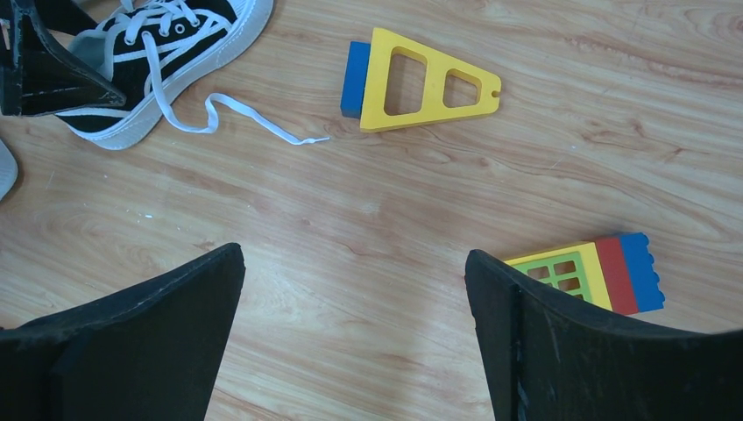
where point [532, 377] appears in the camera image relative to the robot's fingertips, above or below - below
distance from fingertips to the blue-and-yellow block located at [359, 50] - 25.9 cm
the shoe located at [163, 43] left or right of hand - left
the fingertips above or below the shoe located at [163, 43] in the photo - below
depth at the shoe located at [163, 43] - 34.4 cm
